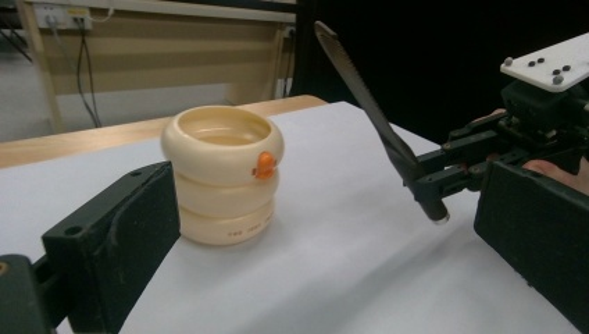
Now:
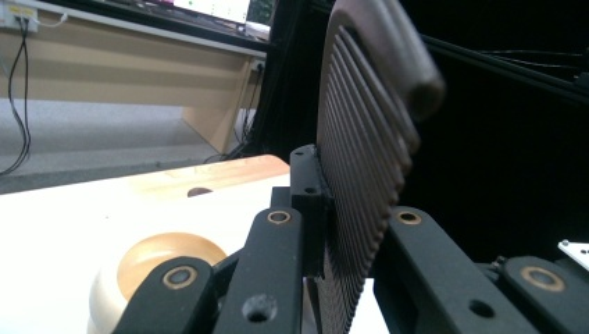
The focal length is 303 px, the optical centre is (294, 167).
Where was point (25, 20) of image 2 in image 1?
[81, 19]
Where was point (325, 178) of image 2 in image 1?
on the gripper
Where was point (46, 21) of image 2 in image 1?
[97, 17]
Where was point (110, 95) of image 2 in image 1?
[159, 79]
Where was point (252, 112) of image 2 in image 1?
[289, 81]
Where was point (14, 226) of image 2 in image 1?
[101, 146]
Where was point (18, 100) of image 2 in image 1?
[87, 94]
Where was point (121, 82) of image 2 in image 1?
[167, 66]
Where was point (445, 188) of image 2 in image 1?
hidden
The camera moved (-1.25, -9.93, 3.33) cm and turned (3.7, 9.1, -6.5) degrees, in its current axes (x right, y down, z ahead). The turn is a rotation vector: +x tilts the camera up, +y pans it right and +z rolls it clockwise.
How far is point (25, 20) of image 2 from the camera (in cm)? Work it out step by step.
In image 1: (81, 19)
Lens distortion: small
Without the rotation = (81, 19) rotated by (-3.7, -9.1, 6.5) degrees = (29, -3)
Parallax in y = -3 − 20 = -23 px
Pixels from centre = -3 − 167 = -170 px
Depth = (focal length × move down − pixels from centre × move ahead) / parallax = (303 × (-9.93) − (-170) × 3.33) / (-23) = (-3008.79 − (-566.1)) / (-23) = -2442.69 / (-23) = 106.2 cm
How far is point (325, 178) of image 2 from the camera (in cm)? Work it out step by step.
In image 1: it moves with the camera, so can't triangulate
Estimated depth ≈ 9.8 cm
